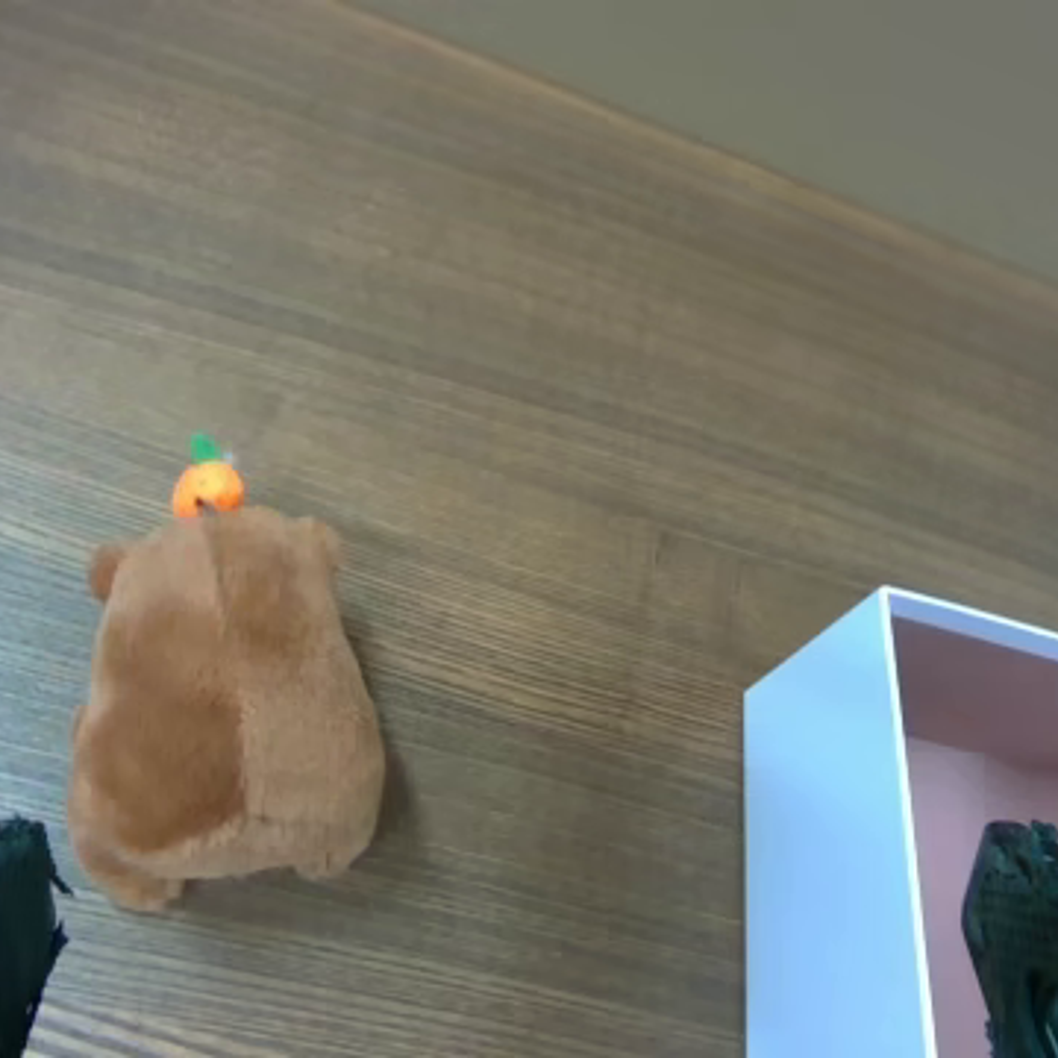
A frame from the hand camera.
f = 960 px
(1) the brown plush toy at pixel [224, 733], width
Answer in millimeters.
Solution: 68 mm
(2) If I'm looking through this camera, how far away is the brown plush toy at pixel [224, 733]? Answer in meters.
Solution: 0.221 m
